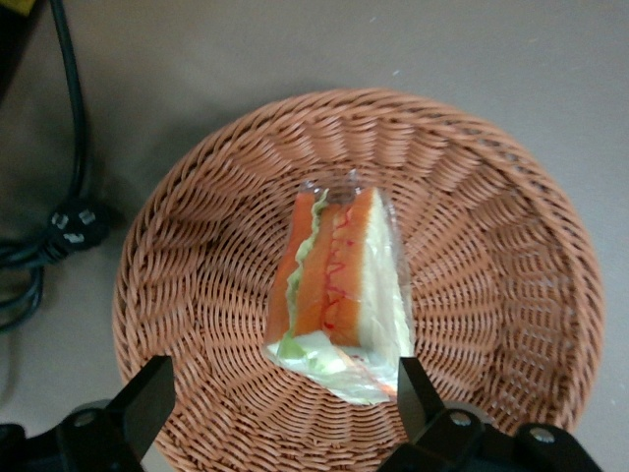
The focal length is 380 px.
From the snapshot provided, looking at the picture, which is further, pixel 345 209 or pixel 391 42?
pixel 391 42

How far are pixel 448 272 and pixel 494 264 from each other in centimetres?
3.3

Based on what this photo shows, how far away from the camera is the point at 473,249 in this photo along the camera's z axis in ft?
0.84

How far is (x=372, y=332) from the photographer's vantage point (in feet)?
0.50

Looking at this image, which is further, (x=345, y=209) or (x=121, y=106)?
(x=121, y=106)

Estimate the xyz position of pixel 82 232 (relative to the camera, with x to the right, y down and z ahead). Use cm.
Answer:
(-15.8, -0.6, 25.5)

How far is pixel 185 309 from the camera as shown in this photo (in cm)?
27.0

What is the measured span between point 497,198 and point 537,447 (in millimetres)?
163

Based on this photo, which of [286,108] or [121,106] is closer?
[286,108]

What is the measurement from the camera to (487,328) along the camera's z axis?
0.27 meters

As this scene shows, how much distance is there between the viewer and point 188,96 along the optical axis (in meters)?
0.26

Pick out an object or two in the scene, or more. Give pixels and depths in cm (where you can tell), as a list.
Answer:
- sandwich [339, 285]: 16.1 cm
- basket [472, 197]: 23.9 cm
- black cable [81, 225]

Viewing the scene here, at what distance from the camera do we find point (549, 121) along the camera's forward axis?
0.25m

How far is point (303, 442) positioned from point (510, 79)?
0.968 ft

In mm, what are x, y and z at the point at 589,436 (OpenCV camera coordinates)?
(209, 150, 292)

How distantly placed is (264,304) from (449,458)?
0.641ft

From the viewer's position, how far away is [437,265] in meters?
0.26

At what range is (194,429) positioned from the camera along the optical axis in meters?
0.27
